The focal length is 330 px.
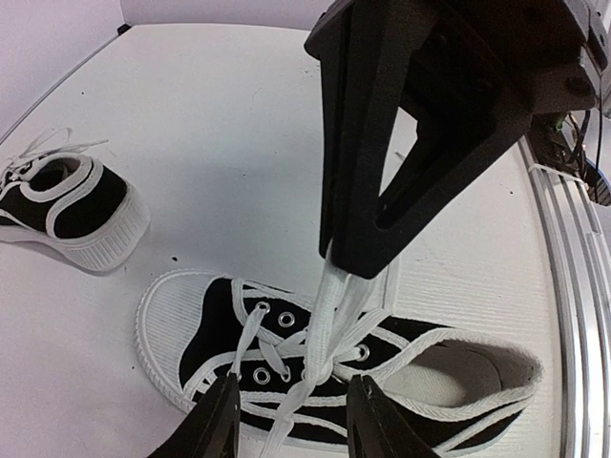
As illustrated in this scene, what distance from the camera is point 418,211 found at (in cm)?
8.3

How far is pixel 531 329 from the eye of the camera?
21.3cm

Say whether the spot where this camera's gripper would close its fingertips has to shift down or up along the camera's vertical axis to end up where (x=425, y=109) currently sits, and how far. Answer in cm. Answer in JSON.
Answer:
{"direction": "up", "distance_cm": 8.8}

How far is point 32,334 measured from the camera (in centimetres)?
19.3

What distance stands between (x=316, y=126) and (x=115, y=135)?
23.4 centimetres

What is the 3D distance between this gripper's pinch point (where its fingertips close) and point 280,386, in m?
0.063

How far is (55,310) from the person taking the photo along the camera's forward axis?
8.19 inches

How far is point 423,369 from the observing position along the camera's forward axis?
0.170m

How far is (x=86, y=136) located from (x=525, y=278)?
1.624 ft

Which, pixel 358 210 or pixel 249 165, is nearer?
pixel 358 210

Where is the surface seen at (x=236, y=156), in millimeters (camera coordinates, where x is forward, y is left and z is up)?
(310, 59, 65)

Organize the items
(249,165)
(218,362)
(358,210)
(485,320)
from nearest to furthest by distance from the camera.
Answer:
(358,210), (218,362), (485,320), (249,165)

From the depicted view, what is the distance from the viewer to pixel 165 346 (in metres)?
0.164

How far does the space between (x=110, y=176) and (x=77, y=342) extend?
0.418 ft

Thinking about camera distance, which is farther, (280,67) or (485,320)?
(280,67)

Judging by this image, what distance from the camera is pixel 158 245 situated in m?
0.249

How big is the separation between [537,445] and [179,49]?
0.659 metres

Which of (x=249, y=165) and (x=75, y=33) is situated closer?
(x=249, y=165)

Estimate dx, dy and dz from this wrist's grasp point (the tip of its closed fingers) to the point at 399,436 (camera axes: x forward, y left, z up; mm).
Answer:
(-35, -22, 5)

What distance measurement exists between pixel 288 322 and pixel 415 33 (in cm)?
14.5

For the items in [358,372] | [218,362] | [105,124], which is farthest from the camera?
[105,124]

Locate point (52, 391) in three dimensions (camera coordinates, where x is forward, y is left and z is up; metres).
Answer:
(0.171, 0.181, -0.125)

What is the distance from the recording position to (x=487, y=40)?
6.5 cm

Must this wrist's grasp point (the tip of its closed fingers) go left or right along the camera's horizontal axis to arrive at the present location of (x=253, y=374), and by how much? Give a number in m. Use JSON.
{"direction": "left", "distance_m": 0.023}

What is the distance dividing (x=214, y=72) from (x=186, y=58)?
7.6 centimetres

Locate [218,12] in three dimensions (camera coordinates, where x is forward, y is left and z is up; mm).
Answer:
(532, 154, 411)

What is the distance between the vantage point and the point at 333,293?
3.65 inches
